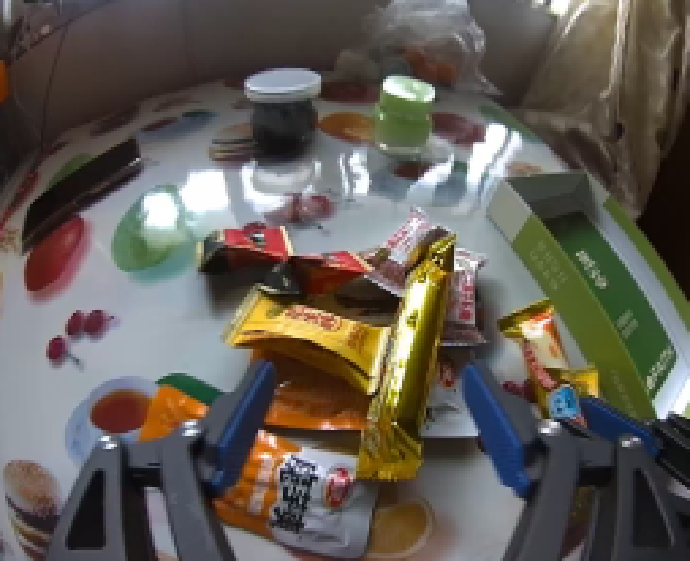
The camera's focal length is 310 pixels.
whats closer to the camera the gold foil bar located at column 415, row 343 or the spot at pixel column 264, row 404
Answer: the spot at pixel column 264, row 404
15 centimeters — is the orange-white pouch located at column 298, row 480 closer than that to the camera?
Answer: yes
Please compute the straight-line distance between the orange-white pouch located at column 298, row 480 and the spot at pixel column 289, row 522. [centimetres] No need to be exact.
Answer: about 2 centimeters
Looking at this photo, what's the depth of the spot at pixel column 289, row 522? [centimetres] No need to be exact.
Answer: about 11 centimeters
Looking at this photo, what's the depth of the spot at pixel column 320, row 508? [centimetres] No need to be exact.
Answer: about 11 centimeters
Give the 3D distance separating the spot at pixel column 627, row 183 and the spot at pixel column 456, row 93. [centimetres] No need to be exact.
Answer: about 43 centimeters
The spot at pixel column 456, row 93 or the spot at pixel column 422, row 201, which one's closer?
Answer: the spot at pixel column 422, row 201
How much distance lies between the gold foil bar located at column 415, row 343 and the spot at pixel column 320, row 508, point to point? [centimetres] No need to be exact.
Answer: about 9 centimeters
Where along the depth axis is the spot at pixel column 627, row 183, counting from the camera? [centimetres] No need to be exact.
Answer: about 43 centimeters
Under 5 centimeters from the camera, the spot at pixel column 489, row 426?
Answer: no
